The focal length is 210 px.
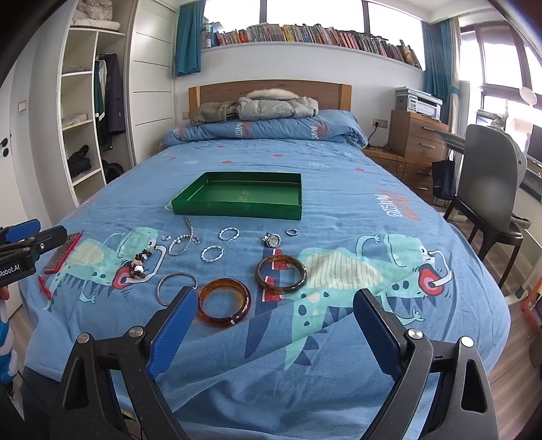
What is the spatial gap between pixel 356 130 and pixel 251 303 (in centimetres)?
150.2

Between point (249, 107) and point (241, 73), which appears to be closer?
point (249, 107)

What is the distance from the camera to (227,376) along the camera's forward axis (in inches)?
7.03

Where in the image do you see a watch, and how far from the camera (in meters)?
[272,239], 0.371 meters

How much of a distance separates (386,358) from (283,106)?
1583mm

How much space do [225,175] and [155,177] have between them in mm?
345

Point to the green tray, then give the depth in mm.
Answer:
(237, 209), 434 mm

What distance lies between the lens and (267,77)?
1.575 metres

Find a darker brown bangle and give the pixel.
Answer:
[281,274]

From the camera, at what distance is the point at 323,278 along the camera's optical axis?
0.992ft

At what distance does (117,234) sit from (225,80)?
1905mm

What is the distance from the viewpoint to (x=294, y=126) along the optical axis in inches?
53.75

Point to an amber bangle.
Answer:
(224, 302)

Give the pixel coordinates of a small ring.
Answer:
(292,231)

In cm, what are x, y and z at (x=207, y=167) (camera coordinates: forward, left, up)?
(77.7, 27.4, 25.5)

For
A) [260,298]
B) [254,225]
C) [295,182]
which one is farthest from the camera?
[295,182]

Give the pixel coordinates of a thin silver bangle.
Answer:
[176, 288]

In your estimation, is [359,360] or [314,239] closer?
[359,360]

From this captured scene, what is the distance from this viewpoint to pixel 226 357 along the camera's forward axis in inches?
8.26

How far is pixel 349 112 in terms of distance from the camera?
5.044ft

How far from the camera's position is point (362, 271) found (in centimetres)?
31.5

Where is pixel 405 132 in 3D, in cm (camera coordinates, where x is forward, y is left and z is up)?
(143.1, -114.1, 86.5)

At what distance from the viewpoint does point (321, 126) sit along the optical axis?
1.359m
